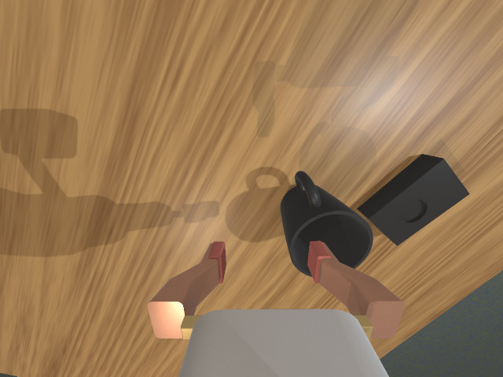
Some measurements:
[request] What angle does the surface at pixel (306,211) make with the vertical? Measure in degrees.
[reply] ~3 degrees
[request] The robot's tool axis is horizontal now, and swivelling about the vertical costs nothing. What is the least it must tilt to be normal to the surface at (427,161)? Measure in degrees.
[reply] ~0 degrees
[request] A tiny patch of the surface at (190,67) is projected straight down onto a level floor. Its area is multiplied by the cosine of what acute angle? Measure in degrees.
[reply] ~0 degrees
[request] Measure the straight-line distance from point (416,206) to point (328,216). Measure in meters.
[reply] ~0.11 m
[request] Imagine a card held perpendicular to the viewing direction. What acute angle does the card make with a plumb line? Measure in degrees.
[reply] ~68 degrees
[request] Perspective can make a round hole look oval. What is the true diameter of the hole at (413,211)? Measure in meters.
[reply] ~0.03 m
